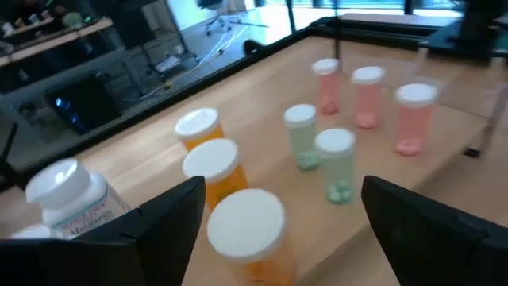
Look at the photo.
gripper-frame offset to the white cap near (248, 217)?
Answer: 0.015 m to the left; 0.031 m down; 0.025 m forward
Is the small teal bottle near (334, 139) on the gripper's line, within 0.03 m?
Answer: no
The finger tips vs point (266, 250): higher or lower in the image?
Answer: higher
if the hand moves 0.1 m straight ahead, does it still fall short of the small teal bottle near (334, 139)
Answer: no
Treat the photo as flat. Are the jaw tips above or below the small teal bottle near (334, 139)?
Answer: below
